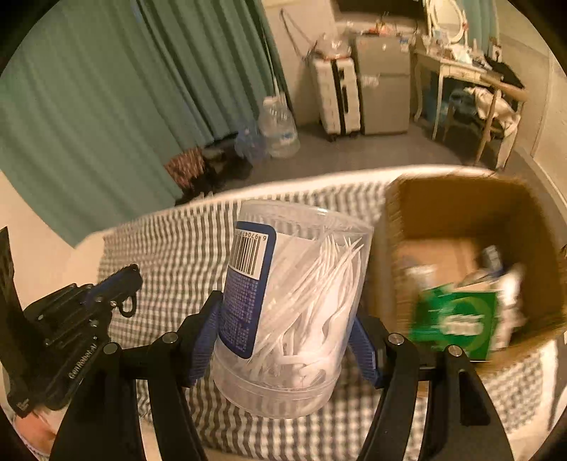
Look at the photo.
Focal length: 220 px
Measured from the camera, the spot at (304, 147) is 153.9 centimetres away.
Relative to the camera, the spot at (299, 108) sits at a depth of 165.5 centimetres.
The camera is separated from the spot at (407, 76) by 101.7 centimetres.
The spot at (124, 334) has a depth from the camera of 36.7 centimetres.
